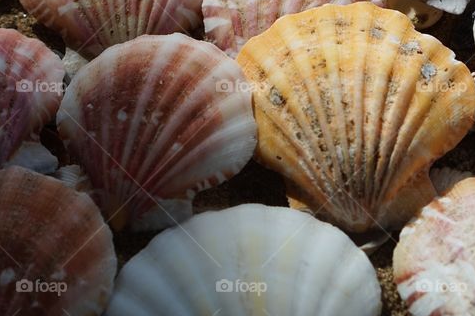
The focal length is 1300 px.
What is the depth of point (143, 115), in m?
0.32
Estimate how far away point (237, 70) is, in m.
0.32
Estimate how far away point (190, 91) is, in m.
0.32
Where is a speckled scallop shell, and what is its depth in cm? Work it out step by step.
Pixel: (356, 111)
Edge pixels: (278, 21), (432, 197)
Apparent size = sqrt((432 - 278)^2 + (197 - 21)^2) = 234 px
True size ≈ 5.6 cm
Depth = focal length * true size / apparent size = 1300 * 5.6 / 234 = 31.1 cm
